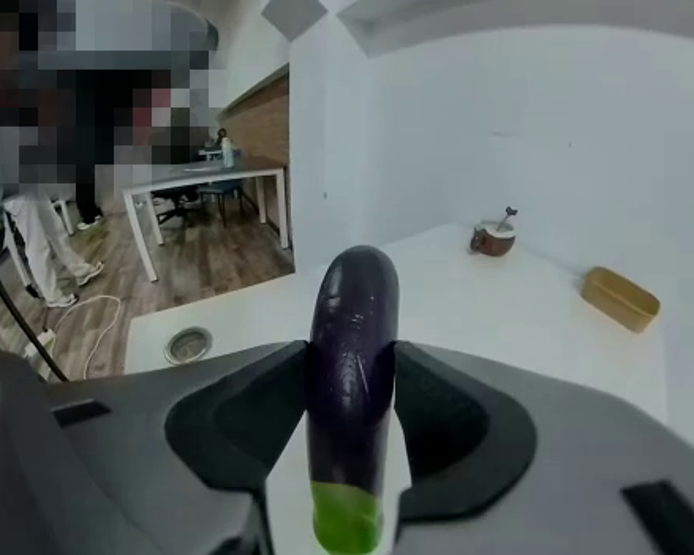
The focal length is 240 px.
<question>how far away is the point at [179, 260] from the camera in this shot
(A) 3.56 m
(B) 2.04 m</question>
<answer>B</answer>
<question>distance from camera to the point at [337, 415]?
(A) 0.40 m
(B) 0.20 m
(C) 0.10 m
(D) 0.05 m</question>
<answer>C</answer>
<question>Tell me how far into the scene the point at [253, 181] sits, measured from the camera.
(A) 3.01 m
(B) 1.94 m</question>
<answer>A</answer>
